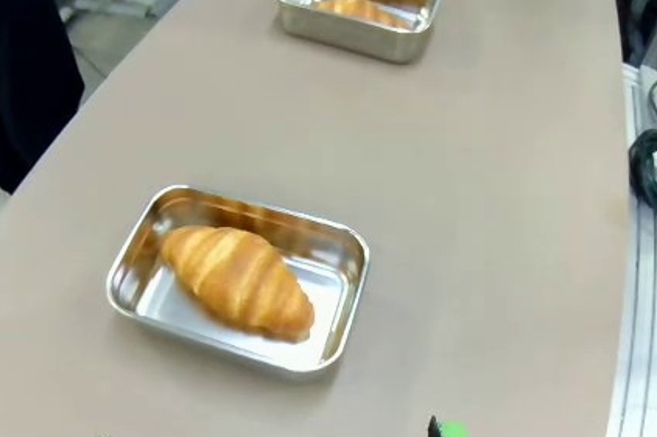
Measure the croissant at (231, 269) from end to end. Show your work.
True size: about 13.0 cm
Endpoints: (189, 227), (301, 339)
Size in the image = sqrt((301 - 189)^2 + (339 - 227)^2) = 158 px
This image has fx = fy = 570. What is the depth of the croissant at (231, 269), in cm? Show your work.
Distance from the camera = focal length * true size / size in the image = 570 * 13.0 / 158 = 46.9 cm
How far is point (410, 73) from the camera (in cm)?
60.8
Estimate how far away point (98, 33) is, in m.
2.033
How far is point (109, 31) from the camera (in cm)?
203.0
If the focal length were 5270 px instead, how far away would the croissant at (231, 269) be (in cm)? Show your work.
Distance from the camera = focal length * true size / size in the image = 5270 * 13.0 / 158 = 433.6 cm
